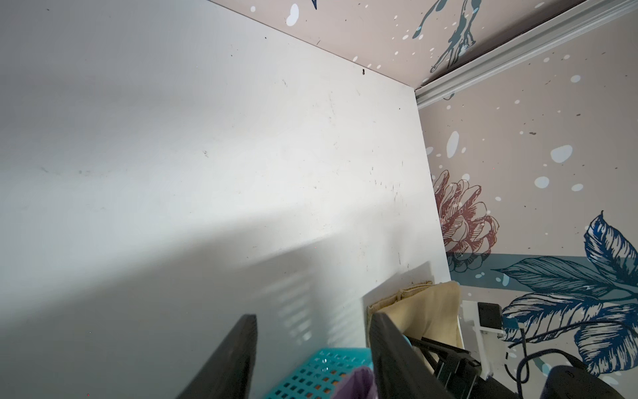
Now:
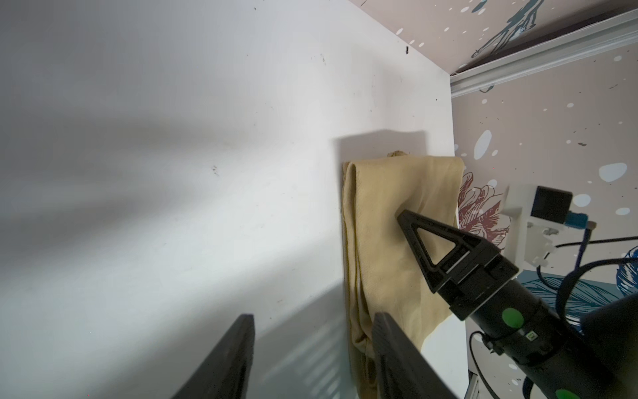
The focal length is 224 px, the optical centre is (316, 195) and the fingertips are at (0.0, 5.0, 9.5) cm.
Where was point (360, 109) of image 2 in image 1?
[319, 116]
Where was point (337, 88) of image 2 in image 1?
[297, 102]
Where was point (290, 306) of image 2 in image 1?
[263, 253]
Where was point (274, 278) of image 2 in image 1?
[249, 229]
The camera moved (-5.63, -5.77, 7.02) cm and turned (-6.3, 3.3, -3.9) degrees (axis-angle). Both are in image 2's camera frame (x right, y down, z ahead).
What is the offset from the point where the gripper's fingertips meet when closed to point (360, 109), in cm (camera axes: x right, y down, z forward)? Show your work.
Match in image 1: (319, 116)
Lens distortion: small
Without the rotation = (319, 116) rotated by (6.3, -3.3, 3.9) degrees = (312, 87)
Shift in x = 312 - 360 = -48 px
Pixels from centre = 312 - 316 = -4 px
Depth = (focal length · move right - pixels from centre · move ahead) / shift = (224 · (-5.63) - (-4) · 7.02) / (-48) = (-1261.12 - (-28.08)) / (-48) = -1233.04 / (-48) = 25.7 cm
Right of the camera ≈ 5.1 cm
Down from the camera ≈ -9.3 cm
From the fingertips = (right, down, depth) - fingertips = (5.1, -9.3, 25.7) - (0.0, 5.0, 9.5) = (5.1, -14.3, 16.2) cm
Is that point where the fingertips would close? no
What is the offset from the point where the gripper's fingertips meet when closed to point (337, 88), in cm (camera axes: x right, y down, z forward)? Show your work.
Match in image 1: (297, 102)
Lens distortion: small
Without the rotation = (297, 102) rotated by (6.3, -3.3, 3.9) degrees = (290, 69)
Shift in x = 290 - 337 = -47 px
Pixels from centre = 290 - 316 = -26 px
Depth = (focal length · move right - pixels from centre · move ahead) / shift = (224 · (-5.63) - (-26) · 7.02) / (-47) = (-1261.12 - (-182.52)) / (-47) = -1078.6 / (-47) = 22.9 cm
Right of the camera ≈ 2.2 cm
Down from the camera ≈ -10.3 cm
From the fingertips = (right, down, depth) - fingertips = (2.2, -10.3, 22.9) - (0.0, 5.0, 9.5) = (2.2, -15.3, 13.4) cm
Is that point where the fingertips would close? no
